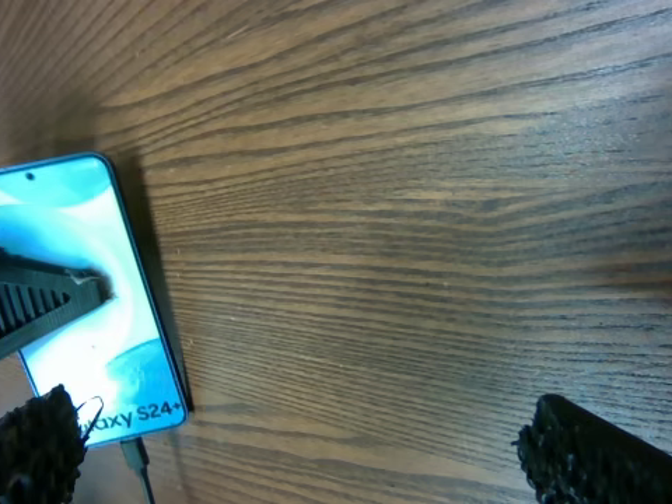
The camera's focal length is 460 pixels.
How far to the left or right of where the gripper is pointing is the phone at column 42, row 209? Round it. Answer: Looks like 13 centimetres to the left.
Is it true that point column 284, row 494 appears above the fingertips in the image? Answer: No.
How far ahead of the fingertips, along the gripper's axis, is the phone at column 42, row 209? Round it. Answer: I'd say 14 centimetres.
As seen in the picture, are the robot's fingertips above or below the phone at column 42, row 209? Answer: In the picture, the robot's fingertips are below the phone at column 42, row 209.
